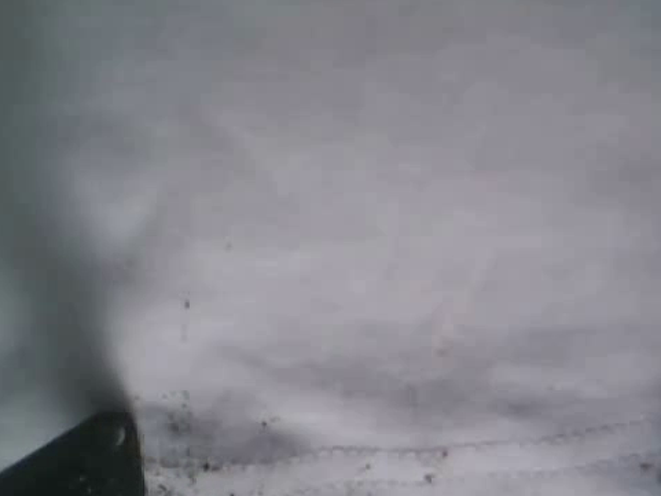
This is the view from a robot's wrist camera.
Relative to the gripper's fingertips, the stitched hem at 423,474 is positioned 4 millimetres to the right, 5 millimetres down and 1 millimetre forward.
